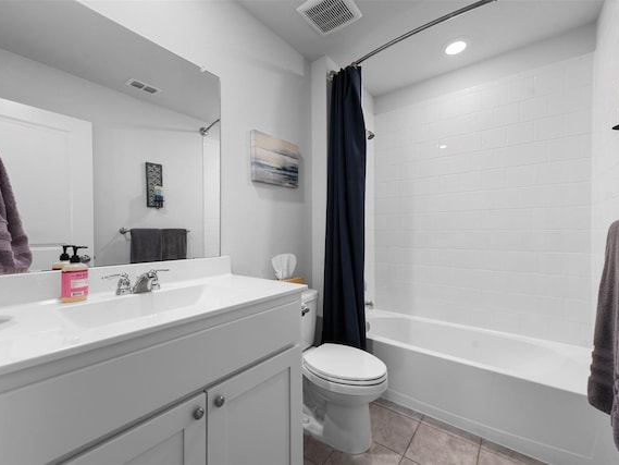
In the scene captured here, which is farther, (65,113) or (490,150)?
(490,150)

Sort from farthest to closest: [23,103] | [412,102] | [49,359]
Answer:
[412,102] → [23,103] → [49,359]

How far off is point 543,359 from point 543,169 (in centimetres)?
125

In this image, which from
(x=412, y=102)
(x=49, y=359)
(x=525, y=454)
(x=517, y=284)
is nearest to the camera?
(x=49, y=359)

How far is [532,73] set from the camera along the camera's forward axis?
74.1 inches

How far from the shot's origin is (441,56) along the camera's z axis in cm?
199

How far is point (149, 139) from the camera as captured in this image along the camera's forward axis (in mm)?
1195

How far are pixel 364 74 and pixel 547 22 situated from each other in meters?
1.15

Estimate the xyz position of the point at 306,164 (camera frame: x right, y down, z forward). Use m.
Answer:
(-0.03, -0.51, 2.06)

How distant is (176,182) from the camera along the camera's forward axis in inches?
50.8

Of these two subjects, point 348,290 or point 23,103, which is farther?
point 348,290

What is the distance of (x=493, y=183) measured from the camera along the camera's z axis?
6.64 feet

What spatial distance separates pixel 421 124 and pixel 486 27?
0.72 m

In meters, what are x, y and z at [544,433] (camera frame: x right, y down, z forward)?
(1.15, 0.99, 1.36)

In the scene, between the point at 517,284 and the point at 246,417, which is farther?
the point at 517,284

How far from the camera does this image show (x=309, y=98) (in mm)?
2099

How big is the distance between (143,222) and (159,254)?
15 centimetres

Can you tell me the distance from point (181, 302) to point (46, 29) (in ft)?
3.47

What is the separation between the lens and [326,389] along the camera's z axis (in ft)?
4.49

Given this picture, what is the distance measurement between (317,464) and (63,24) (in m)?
2.13

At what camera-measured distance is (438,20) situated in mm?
1500

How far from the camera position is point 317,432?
60.2 inches

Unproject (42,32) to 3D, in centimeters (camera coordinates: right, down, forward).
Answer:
(-91, -68, 93)
